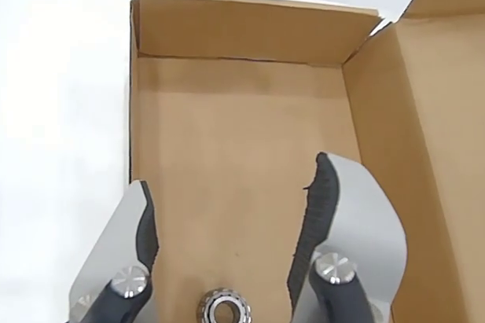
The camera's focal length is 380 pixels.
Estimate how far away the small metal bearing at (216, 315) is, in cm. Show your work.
True span ≈ 3.7 cm
Edge pixels: (197, 315), (251, 315)
Span in pixels = 251 − 197 = 54 px
Distance from the camera = focal length × true span ÷ span in pixels = 380 × 3.7 ÷ 54 = 26.0 cm
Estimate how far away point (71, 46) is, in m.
0.331
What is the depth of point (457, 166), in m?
0.268
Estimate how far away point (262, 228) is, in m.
0.301
